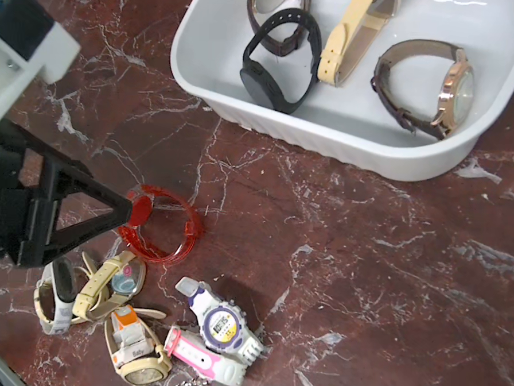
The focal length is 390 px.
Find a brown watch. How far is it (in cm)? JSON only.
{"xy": [458, 86], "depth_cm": 24.1}
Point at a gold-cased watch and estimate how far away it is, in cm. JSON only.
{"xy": [374, 4], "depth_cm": 30.3}
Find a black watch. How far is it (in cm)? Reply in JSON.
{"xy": [263, 88], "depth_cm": 30.6}
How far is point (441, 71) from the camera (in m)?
0.283
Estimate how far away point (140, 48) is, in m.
0.449
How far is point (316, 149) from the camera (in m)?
0.305
